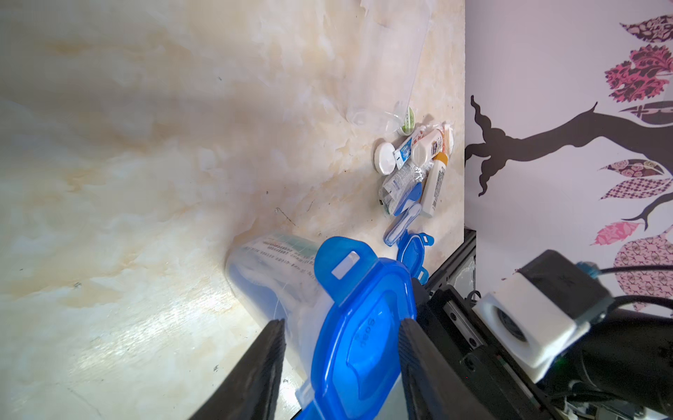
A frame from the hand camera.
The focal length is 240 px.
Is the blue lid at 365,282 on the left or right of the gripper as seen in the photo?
right
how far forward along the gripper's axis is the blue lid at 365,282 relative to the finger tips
2.6 cm
